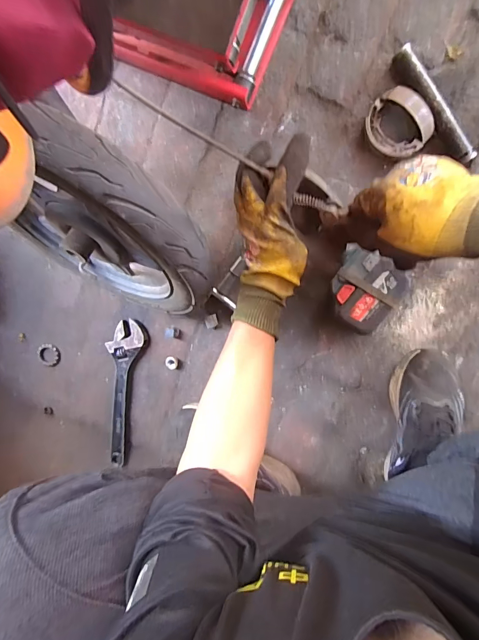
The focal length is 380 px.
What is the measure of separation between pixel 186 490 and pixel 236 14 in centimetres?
55.2

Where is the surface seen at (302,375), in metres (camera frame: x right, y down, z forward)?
(0.112, 0.098, 0.668)

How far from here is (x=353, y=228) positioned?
0.372 meters

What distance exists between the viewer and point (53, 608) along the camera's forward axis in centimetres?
30.0

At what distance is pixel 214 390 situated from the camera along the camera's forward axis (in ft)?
1.363

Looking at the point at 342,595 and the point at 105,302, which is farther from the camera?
the point at 105,302

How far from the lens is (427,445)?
541mm

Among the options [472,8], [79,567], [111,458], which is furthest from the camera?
[111,458]

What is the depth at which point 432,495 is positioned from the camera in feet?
1.317

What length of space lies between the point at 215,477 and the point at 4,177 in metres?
0.295

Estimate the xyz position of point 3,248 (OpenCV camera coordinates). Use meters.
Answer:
(-0.435, -0.132, 0.719)

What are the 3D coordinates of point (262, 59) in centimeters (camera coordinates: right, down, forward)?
(3.7, -41.8, 60.6)

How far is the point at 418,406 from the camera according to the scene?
0.568 meters

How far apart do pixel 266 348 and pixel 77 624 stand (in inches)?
11.21

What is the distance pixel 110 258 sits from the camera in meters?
0.526

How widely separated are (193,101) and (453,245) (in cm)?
53.5

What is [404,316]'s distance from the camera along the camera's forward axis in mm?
624

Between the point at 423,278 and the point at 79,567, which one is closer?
the point at 79,567

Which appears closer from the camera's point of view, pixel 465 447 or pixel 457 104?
pixel 465 447

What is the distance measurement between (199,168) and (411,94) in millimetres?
350

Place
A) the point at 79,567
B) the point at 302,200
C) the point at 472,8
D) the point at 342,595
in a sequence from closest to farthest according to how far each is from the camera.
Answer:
the point at 342,595
the point at 79,567
the point at 302,200
the point at 472,8

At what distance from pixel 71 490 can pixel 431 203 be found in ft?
1.291

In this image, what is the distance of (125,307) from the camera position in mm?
701
